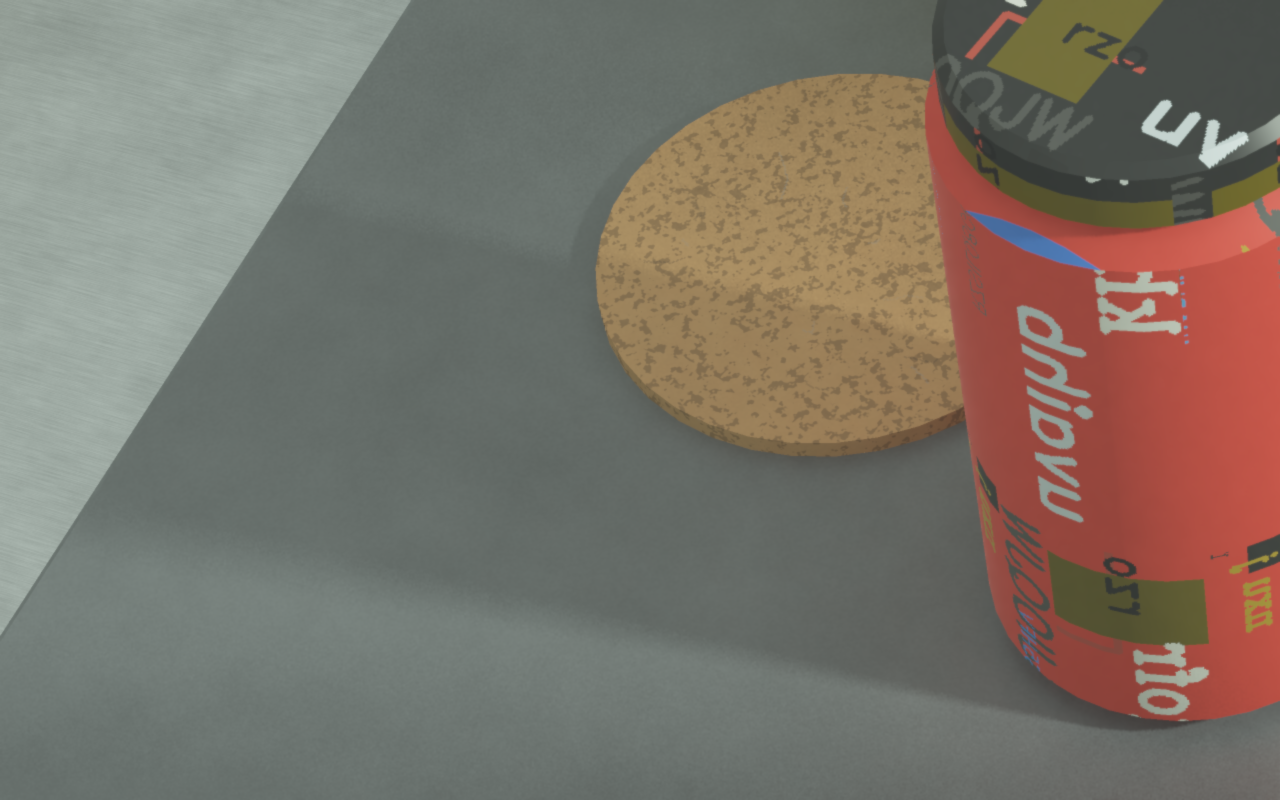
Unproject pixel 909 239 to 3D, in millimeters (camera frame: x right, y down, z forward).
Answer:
(52, -31, 857)

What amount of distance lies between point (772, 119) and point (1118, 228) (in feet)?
0.68

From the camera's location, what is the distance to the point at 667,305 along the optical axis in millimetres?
856

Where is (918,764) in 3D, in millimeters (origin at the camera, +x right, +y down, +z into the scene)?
(49, 64, 786)

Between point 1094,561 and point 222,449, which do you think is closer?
point 1094,561

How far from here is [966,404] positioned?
75.3cm

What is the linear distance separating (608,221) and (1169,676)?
0.541 ft

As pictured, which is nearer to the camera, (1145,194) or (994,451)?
(1145,194)

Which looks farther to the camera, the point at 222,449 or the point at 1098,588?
the point at 222,449

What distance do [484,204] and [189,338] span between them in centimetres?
93.6

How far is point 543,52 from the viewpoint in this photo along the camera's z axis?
0.91 meters

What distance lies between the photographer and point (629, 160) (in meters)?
0.89

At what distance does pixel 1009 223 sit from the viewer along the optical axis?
69.2 cm

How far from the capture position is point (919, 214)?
86.1 centimetres

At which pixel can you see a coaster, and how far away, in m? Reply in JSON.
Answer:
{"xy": [789, 272], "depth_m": 0.856}

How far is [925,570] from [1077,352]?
117 mm

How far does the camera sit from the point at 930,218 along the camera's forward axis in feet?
2.82

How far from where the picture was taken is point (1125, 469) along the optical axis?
0.72 m
